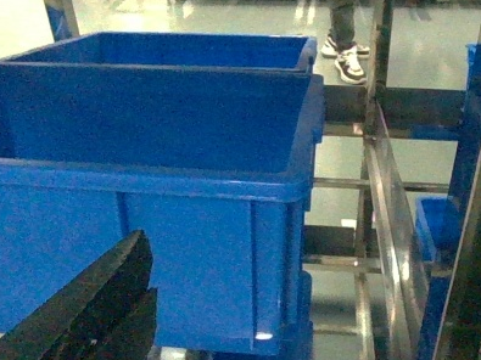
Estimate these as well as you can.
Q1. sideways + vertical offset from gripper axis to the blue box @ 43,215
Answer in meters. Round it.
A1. left 0.21 m; down 0.18 m

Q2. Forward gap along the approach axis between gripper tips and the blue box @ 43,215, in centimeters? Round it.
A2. about 21 cm

